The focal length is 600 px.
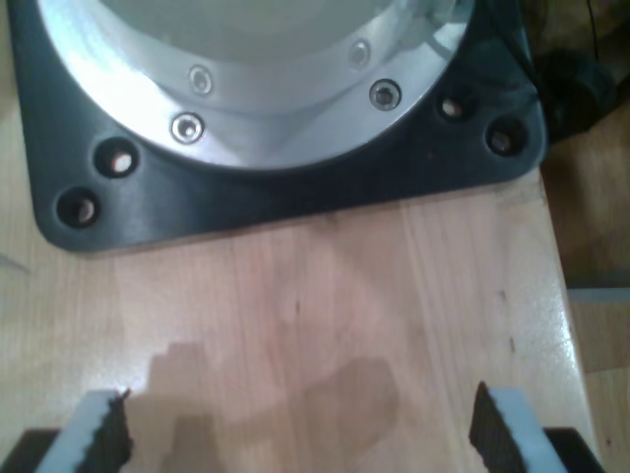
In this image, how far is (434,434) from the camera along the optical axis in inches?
6.61

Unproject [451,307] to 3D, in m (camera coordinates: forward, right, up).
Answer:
(0.171, 0.038, -0.019)

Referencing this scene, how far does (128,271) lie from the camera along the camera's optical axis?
170 millimetres

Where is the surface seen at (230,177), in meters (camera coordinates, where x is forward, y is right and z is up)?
(0.168, -0.024, 0.018)

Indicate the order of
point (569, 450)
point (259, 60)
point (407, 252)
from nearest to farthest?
point (569, 450) < point (259, 60) < point (407, 252)

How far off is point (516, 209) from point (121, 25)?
118 mm

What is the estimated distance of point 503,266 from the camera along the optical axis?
0.172 m

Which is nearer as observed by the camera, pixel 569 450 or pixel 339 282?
pixel 569 450

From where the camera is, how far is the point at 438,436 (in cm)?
16.8

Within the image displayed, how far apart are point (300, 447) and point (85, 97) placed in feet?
0.375

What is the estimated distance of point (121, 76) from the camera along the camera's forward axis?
159 millimetres

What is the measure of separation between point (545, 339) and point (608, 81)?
0.246 feet

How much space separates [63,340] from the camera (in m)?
0.168

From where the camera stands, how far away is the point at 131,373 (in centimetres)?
16.8

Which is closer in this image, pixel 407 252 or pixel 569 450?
pixel 569 450

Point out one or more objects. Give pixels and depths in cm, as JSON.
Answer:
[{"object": "silver round mount", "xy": [285, 119], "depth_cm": 15.8}]

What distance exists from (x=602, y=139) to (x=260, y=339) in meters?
0.817

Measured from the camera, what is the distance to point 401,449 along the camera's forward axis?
0.549ft
